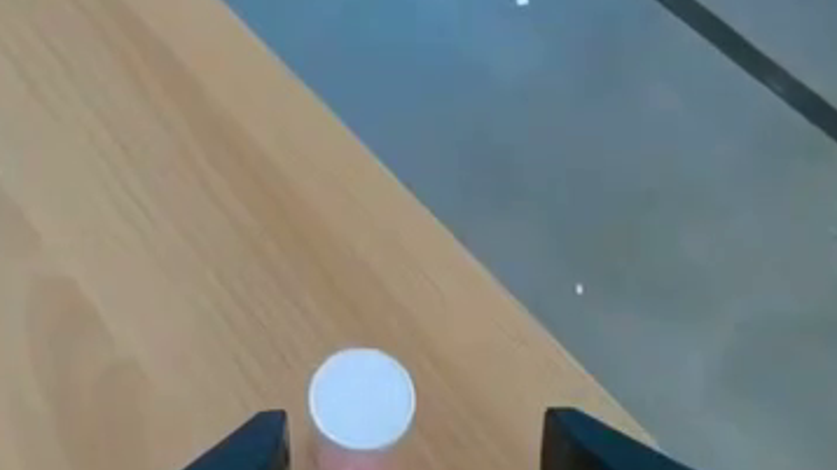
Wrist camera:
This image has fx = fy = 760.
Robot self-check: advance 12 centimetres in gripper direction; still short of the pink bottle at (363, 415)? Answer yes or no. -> no
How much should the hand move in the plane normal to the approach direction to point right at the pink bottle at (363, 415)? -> 0.9 centimetres left, 3.3 centimetres down
